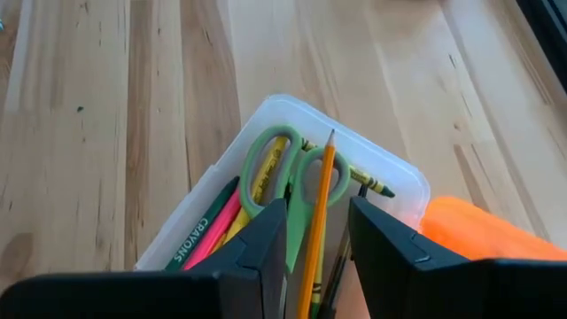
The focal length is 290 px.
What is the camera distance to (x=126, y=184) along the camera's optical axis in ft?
0.680

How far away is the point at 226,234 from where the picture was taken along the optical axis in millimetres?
193

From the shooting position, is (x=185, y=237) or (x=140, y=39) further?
(x=140, y=39)

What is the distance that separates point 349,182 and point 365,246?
133 mm

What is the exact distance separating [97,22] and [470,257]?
36.4cm

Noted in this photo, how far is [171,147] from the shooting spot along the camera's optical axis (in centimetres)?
22.0

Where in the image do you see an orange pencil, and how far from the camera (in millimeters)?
(321, 204), 192 millimeters

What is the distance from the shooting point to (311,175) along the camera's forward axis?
20.7 centimetres

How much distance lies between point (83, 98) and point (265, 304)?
0.792 feet

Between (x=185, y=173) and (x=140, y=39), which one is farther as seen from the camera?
(x=140, y=39)

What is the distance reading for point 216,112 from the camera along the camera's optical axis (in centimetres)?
23.4

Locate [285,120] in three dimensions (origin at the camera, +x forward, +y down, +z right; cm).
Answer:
(21.9, -3.1, -0.2)

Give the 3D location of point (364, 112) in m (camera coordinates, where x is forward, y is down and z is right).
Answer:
(0.249, -0.041, 0.066)

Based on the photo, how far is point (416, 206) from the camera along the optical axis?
0.642 feet

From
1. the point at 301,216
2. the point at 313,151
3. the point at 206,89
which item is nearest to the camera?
the point at 301,216

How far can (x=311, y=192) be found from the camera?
20.3 centimetres

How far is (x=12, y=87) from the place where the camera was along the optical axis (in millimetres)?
223

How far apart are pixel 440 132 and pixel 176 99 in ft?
0.747
